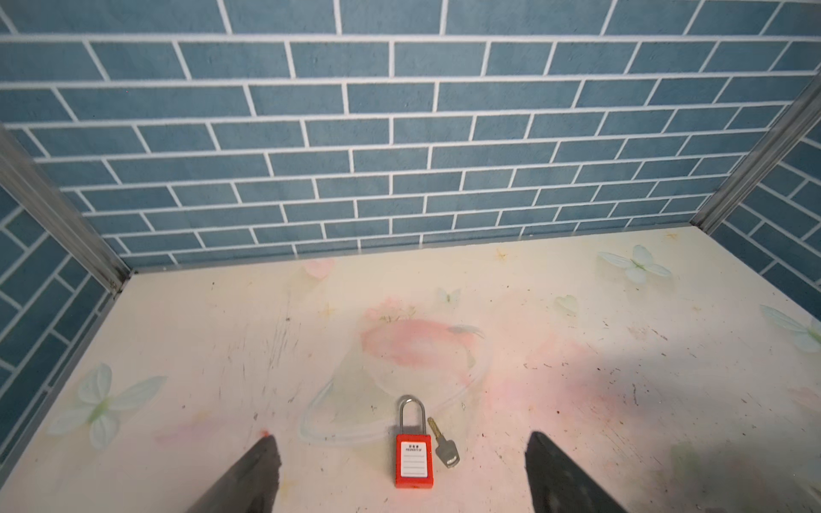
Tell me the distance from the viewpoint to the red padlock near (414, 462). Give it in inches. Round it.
~12 inches
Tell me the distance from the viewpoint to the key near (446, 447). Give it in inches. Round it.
~13 inches
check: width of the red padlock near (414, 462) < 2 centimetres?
no
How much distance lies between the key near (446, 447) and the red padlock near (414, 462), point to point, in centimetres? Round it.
~5 centimetres
